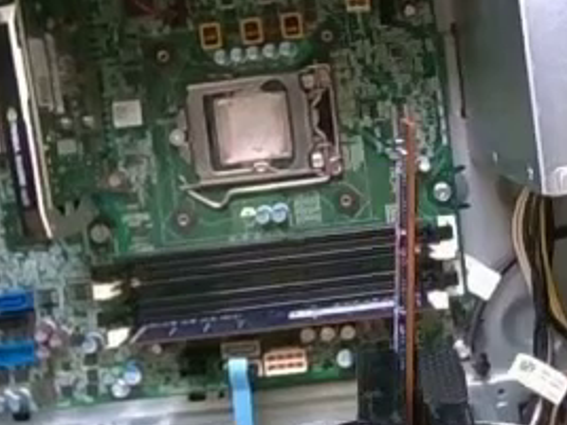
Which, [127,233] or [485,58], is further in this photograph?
[127,233]

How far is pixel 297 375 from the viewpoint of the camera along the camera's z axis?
0.392 m

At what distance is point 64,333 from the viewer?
15.77 inches

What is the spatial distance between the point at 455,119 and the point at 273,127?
0.274 feet

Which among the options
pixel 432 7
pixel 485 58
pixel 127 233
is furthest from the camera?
pixel 127 233

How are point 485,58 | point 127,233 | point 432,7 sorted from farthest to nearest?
point 127,233 → point 432,7 → point 485,58

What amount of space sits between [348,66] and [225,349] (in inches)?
5.47

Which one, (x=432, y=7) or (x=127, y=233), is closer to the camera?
(x=432, y=7)

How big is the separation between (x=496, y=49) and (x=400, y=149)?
0.101m

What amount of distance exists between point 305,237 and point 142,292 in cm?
7.8

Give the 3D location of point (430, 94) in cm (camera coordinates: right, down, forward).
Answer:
(6.6, -5.4, 37.1)

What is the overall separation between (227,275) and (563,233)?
0.511 ft

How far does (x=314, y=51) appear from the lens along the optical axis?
0.372 m

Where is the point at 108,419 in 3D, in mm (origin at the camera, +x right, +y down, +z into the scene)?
(-82, 98, 417)

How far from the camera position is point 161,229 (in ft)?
1.280

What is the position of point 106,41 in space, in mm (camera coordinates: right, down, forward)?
(-80, -78, 381)

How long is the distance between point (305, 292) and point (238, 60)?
0.108 meters

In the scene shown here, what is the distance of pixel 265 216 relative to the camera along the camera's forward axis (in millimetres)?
379

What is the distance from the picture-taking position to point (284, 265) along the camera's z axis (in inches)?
15.01

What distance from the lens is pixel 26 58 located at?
0.313 m

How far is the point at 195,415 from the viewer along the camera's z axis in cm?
41.2

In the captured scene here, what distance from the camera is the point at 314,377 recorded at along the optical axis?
0.394m
